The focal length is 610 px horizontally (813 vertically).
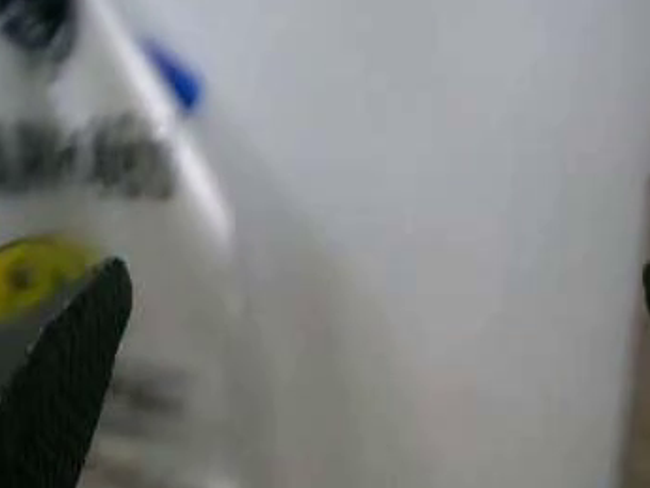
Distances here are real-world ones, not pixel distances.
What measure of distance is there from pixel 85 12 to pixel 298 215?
0.201 metres

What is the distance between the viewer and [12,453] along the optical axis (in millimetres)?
80

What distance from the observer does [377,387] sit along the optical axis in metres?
0.554

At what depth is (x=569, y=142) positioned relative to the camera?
521 mm

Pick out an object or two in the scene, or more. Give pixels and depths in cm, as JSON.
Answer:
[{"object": "wall", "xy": [381, 283], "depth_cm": 53.5}]

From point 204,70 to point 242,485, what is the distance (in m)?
0.245

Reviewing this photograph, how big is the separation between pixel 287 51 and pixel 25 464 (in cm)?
43.4

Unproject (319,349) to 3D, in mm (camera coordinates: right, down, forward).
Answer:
(-5, 71, 543)

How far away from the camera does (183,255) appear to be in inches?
17.34

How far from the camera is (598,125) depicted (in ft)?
1.706

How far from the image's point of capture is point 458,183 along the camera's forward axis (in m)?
0.523

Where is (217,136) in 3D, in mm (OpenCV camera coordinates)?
(-88, -65, 503)

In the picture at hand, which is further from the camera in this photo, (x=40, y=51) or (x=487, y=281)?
(x=487, y=281)

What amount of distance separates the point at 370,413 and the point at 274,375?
9.2 centimetres

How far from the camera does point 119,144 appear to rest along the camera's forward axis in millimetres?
449

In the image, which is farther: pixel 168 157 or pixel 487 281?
pixel 487 281

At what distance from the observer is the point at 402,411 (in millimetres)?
560
